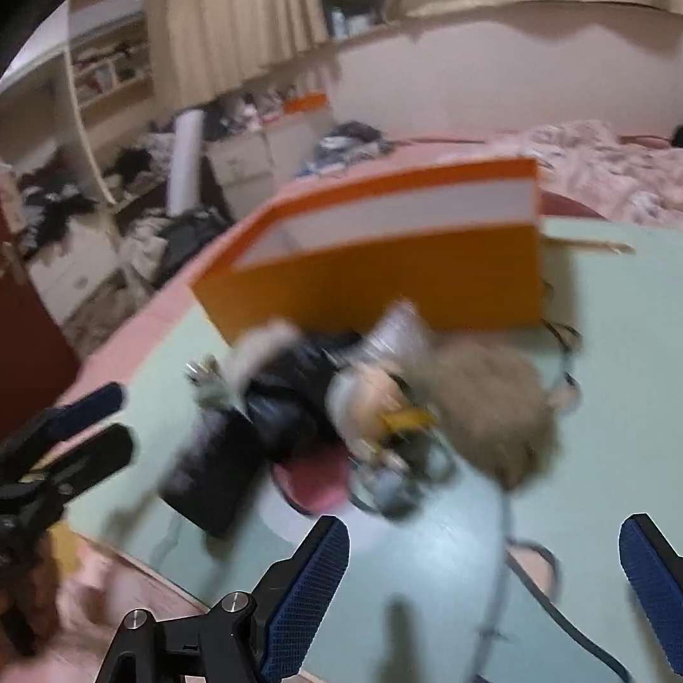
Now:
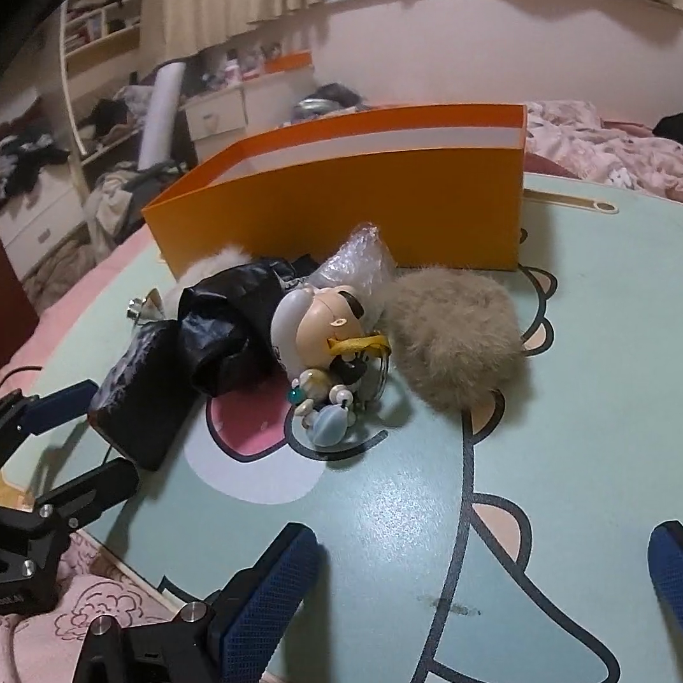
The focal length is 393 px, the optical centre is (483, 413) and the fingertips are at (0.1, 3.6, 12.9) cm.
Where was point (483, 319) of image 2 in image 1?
[513, 392]
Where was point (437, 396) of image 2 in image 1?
[477, 459]
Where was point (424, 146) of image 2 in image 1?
[445, 221]
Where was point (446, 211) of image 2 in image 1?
[474, 282]
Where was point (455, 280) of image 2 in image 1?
[486, 355]
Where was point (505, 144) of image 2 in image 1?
[519, 217]
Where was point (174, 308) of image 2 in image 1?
[230, 378]
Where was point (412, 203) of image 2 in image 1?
[443, 277]
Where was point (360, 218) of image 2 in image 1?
[396, 292]
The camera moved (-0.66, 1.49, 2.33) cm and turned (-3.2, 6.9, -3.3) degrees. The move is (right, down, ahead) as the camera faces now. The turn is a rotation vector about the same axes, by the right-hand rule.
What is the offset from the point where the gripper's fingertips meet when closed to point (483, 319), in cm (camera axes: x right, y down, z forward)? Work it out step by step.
Same point in image 1: (513, 392)
Lens distortion: small
With the camera's turn undone = (513, 392) rotated by (3.2, -6.9, 3.3) degrees = (467, 370)
Parallax in y = 370 − 319 = 51 px
Pixels from centre = 370 − 413 = -43 px
Depth = (focal length × move down − pixels from centre × move ahead) ÷ parallax = (393 × 1.49 − (-43) × 2.33) ÷ 51 = (585.57 − (-100.19)) ÷ 51 = 685.76 ÷ 51 = 13.4 cm
Right of the camera = (x − centre x) × depth ÷ focal length = (483 − 483) × 13.4 ÷ 393 = 0.0 cm
Down from the camera = (y − centre y) × depth ÷ focal length = (319 − 413) × 13.4 ÷ 393 = -3.2 cm
From the fingertips = (right, down, depth) − fingertips = (0.0, -3.2, 13.4) − (0.1, 3.6, 12.9) = (-0.1, -6.8, 0.5) cm
If I closed now, would that point be between the fingertips? no
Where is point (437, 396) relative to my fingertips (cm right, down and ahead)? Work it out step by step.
Same point in image 1: (477, 459)
Lens distortion: small
With the camera's turn undone = (477, 459) rotated by (3.2, -6.9, 3.3) degrees = (427, 435)
Parallax in y = 435 − 396 = 39 px
Pixels from centre = 435 − 413 = 22 px
Depth = (focal length × move down − pixels from centre × move ahead) ÷ parallax = (393 × 1.49 − 22 × 2.33) ÷ 39 = (585.57 − 51.26) ÷ 39 = 534.31 ÷ 39 = 13.7 cm
Right of the camera = (x − centre x) × depth ÷ focal length = (437 − 483) × 13.7 ÷ 393 = -1.6 cm
Down from the camera = (y − centre y) × depth ÷ focal length = (396 − 413) × 13.7 ÷ 393 = -0.6 cm
From the fingertips = (right, down, depth) − fingertips = (-1.6, -0.6, 13.7) − (0.1, 3.6, 12.9) = (-1.7, -4.2, 0.8) cm
If I closed now, would that point be between the fingertips? no
